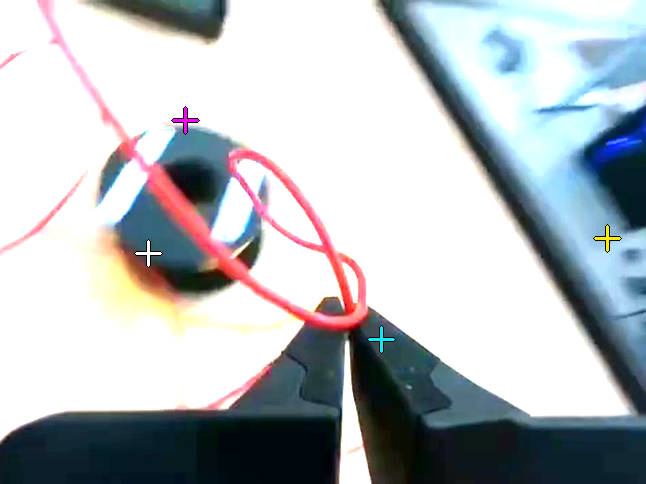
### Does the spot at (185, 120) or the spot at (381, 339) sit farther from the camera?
spot at (185, 120)

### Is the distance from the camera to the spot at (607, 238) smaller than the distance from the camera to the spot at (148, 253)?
No

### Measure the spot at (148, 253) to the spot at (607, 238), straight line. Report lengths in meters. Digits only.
2.196

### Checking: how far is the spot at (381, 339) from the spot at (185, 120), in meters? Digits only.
0.194

